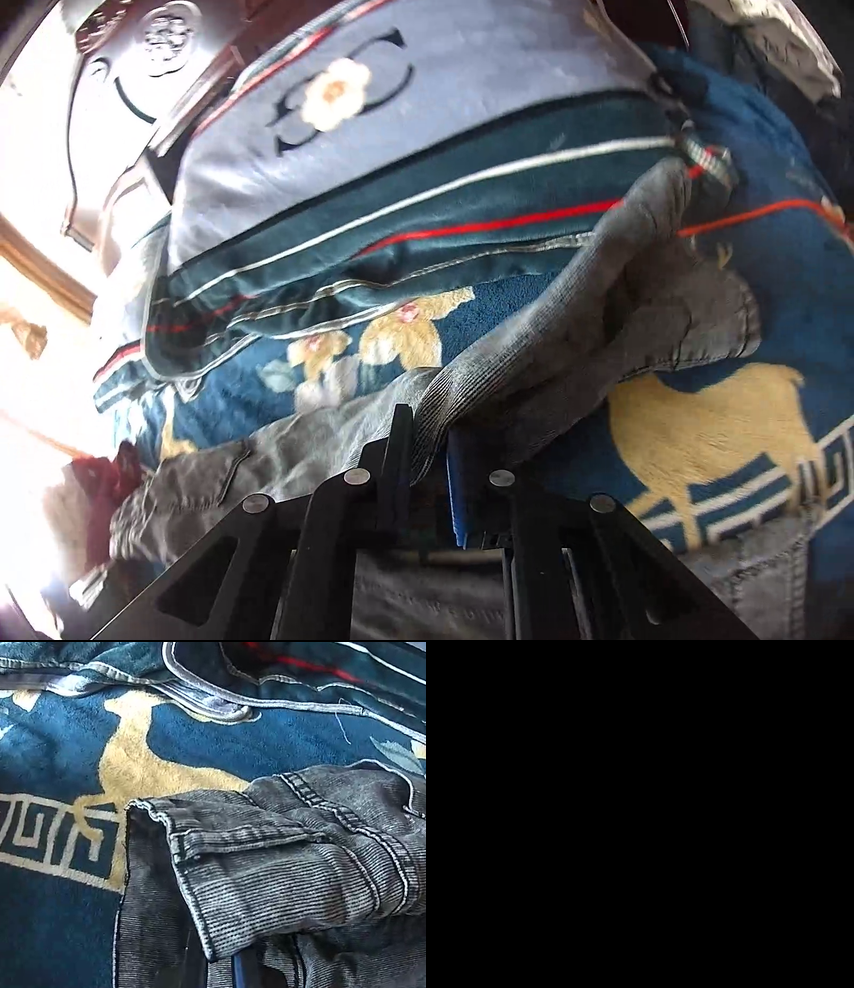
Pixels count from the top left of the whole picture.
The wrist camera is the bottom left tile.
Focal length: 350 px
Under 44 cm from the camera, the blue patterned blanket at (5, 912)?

Yes.

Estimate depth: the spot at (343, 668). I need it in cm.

37.2 cm.

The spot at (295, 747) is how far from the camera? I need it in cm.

32.3 cm.

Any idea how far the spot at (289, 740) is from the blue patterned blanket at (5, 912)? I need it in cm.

28.2 cm.

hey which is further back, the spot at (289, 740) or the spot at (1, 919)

The spot at (289, 740).

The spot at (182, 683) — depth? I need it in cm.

33.7 cm.

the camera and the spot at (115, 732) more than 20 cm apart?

Yes.

